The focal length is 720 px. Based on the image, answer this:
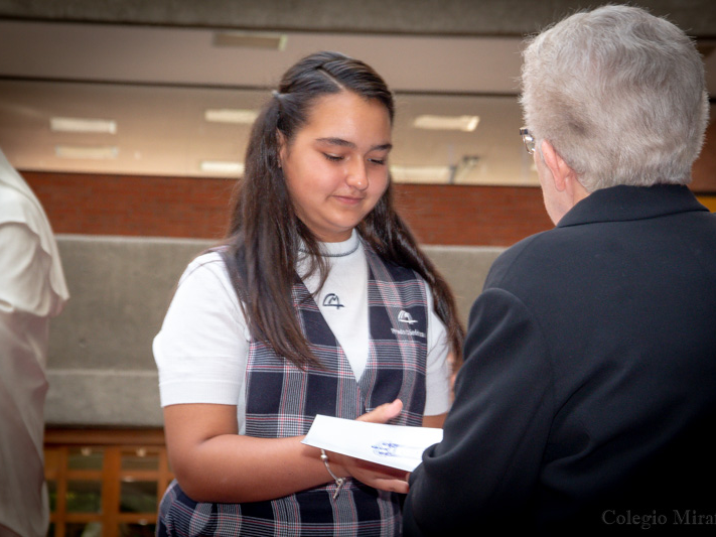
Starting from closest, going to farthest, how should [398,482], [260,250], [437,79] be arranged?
[398,482], [260,250], [437,79]

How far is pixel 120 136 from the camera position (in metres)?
8.15

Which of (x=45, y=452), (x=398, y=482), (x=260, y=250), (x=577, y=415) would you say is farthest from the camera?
(x=45, y=452)

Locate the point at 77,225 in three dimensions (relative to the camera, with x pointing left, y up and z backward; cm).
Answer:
(313, 48, -806)

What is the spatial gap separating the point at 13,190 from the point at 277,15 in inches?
173

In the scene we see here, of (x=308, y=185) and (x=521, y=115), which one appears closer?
(x=308, y=185)

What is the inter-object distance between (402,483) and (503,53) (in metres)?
6.58

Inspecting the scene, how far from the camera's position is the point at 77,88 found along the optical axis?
8029 mm

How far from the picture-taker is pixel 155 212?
8.12 metres

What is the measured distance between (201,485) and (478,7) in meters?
5.88

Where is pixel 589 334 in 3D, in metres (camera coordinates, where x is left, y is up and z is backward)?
(-0.28, -0.08, -0.86)

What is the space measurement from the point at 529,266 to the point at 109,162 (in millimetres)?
7974

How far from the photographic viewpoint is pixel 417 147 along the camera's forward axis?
828cm

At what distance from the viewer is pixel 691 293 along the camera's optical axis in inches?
34.3

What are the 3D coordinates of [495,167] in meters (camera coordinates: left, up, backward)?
(-1.59, 1.16, -8.29)

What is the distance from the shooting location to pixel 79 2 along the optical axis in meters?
6.20

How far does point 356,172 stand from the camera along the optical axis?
1.50 m

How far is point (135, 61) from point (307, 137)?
670 cm

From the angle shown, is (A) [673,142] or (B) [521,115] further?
(B) [521,115]

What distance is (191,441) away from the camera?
1.30 meters

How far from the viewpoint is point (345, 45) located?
23.1 feet

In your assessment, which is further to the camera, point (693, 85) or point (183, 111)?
point (183, 111)

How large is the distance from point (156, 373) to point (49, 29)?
4354 mm
